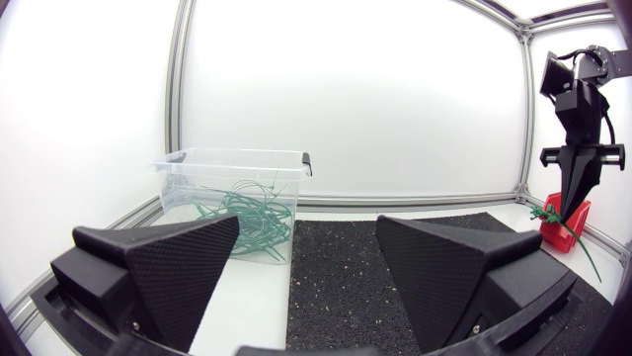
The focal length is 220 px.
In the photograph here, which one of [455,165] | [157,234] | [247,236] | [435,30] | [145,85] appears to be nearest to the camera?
[157,234]

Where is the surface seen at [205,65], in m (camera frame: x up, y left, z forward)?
(0.277, 0.293, 0.563)

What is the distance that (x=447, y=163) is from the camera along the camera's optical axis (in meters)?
0.636

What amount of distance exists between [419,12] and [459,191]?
2.042 feet

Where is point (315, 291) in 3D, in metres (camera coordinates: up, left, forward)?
(-0.184, -0.012, 0.281)

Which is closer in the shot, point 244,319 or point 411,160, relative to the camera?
point 244,319

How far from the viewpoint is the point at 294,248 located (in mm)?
394

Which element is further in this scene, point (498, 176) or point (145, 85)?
point (498, 176)

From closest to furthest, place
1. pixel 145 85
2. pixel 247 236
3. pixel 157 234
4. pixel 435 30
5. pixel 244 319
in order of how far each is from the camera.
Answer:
pixel 157 234 < pixel 244 319 < pixel 247 236 < pixel 145 85 < pixel 435 30

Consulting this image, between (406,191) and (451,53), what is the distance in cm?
48.5

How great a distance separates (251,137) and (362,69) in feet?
1.202

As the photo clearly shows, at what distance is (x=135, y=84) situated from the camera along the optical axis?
0.393 meters

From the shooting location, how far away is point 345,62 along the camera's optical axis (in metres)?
0.572

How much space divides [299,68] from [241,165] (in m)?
0.304

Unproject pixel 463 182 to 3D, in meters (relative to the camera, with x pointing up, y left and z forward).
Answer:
(-0.075, -0.554, 0.650)

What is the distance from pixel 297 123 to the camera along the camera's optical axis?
604 mm

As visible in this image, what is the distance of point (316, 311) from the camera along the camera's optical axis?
242mm

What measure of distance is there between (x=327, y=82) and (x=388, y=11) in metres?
0.311

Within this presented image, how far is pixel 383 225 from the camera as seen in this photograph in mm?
84

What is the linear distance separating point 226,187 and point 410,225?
0.967 feet

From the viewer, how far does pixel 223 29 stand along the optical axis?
1.779 feet

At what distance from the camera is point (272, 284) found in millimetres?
305

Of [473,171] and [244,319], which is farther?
[473,171]
